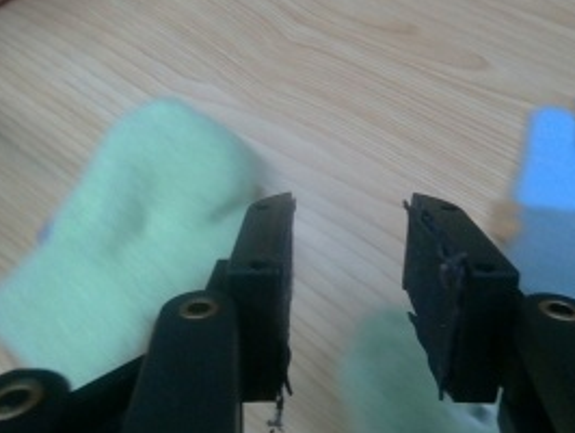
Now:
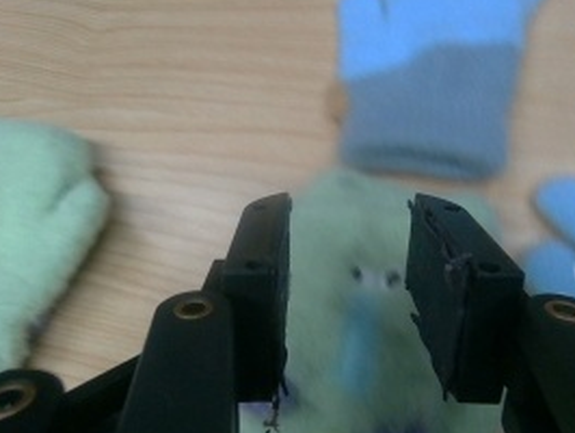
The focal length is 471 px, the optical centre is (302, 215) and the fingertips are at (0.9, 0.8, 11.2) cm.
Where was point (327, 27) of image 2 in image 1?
[513, 132]
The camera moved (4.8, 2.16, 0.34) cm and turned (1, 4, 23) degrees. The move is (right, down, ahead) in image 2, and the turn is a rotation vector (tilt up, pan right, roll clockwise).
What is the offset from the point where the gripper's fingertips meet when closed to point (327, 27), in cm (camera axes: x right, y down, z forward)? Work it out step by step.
Match in image 1: (513, 132)
Lens distortion: small
With the camera's turn undone = (513, 132) rotated by (-1, -4, -23) degrees = (429, 75)
Shift in x = 429 - 327 = 102 px
Pixels from centre = 429 - 302 = 127 px
Depth = (focal length * move right - pixels from centre * move ahead) / shift = (471 * 4.8 - 127 * 0.34) / 102 = (2260.8 - 43.18) / 102 = 2217.62 / 102 = 21.7 cm
Right of the camera = (x - centre x) * depth / focal length = (327 - 302) * 21.7 / 471 = 1.2 cm
Down from the camera = (y - centre y) * depth / focal length = (27 - 215) * 21.7 / 471 = -8.7 cm
From the fingertips = (right, down, depth) - fingertips = (1.2, -8.7, 21.7) - (0.9, 0.8, 11.2) = (0.3, -9.5, 10.5) cm
Would closing now pinch that exact spot? no
